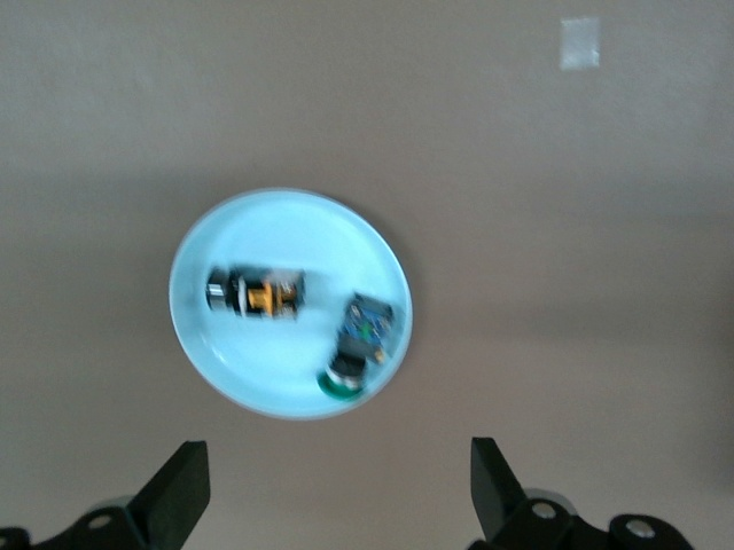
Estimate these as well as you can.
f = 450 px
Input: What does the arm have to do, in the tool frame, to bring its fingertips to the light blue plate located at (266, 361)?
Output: left by 77 mm, down by 24 mm, forward by 204 mm
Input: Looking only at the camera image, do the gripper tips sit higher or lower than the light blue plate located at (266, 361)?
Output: lower
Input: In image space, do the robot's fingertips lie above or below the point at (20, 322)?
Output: below
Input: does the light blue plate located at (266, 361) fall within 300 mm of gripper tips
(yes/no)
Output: yes
